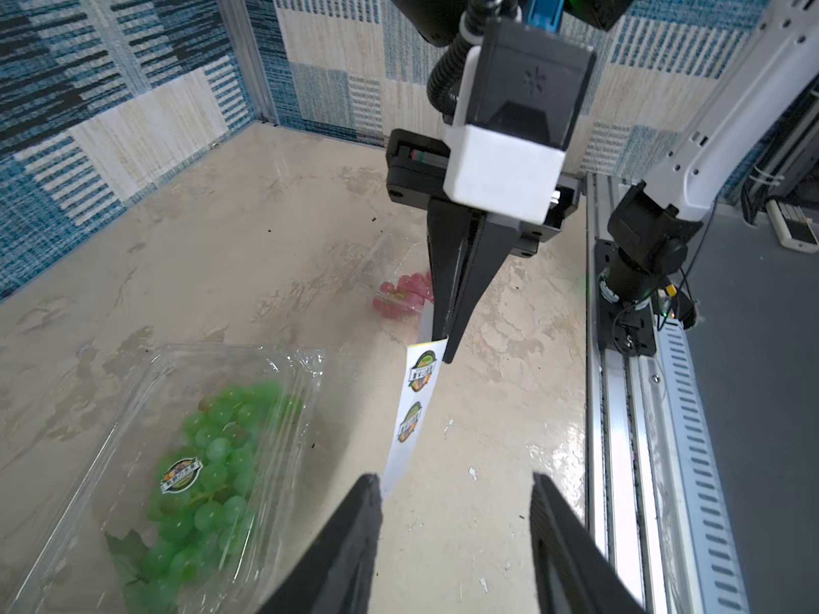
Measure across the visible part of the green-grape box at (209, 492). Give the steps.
Real size ≈ 18.8 cm
Endpoints: (91, 465), (288, 511)
Size in pixels = √((288 − 91)² + (511 − 465)²) = 202 px
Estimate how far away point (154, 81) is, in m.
0.558
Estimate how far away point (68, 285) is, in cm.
43.4
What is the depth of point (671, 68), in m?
0.559
